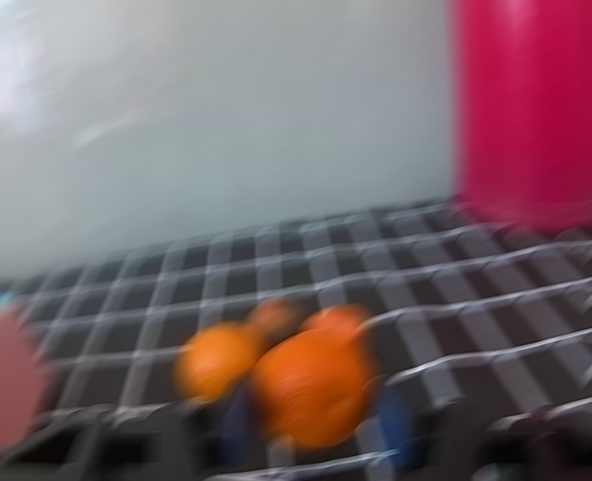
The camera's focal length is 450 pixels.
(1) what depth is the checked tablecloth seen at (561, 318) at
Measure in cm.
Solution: 22.7
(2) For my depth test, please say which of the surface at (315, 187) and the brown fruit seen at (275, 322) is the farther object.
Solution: surface at (315, 187)
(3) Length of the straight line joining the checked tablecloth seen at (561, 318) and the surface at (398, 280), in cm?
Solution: 10.8
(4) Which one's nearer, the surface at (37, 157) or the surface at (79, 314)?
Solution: surface at (79, 314)
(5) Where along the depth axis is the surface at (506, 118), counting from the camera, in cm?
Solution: 31.1
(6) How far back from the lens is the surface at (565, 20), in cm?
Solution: 26.3
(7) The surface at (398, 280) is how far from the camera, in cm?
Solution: 29.1
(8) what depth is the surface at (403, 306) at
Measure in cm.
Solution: 26.1
